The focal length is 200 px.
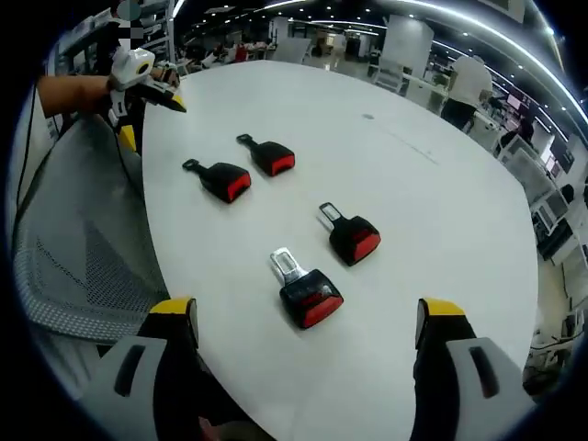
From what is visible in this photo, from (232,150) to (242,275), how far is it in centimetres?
26.8

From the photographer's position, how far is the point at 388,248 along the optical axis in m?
0.248

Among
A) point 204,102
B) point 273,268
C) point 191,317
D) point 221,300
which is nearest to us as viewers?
point 191,317

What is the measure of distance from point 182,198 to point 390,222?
329mm

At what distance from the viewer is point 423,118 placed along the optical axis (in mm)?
742

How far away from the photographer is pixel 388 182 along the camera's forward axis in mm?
344

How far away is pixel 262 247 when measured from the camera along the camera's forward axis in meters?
0.233

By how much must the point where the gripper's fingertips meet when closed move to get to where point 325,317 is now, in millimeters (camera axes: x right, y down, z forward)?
(22, 37, 52)

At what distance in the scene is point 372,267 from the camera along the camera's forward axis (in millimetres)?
228

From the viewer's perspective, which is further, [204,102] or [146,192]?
[204,102]

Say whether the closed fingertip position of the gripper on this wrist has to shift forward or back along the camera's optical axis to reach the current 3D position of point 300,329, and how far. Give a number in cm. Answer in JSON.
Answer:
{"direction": "forward", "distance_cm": 5.0}

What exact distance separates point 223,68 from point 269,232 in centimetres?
150.1

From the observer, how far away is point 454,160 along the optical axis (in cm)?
49.9

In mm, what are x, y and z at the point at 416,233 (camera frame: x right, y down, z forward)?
(185, 23, 270)

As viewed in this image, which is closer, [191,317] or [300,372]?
[191,317]

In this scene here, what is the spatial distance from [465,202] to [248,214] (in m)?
0.485

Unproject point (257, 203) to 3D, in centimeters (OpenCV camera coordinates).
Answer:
(-6.2, -2.3, 27.7)

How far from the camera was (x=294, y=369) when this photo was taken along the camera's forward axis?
148mm

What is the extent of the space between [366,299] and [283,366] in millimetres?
116

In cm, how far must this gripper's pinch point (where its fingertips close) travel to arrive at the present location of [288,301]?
5.7

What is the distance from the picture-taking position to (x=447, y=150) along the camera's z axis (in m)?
0.549

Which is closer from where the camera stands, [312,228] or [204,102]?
[312,228]

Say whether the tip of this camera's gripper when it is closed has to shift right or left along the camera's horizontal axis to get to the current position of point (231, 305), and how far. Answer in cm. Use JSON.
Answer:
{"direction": "left", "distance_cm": 7.7}

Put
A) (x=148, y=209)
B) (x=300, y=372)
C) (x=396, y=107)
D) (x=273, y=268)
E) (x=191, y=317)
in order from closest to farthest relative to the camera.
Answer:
1. (x=191, y=317)
2. (x=300, y=372)
3. (x=273, y=268)
4. (x=148, y=209)
5. (x=396, y=107)

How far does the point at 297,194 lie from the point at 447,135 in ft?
2.924

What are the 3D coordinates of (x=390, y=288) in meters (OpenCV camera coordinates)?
(0.110, 0.084, 0.212)

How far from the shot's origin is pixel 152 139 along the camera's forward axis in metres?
0.401
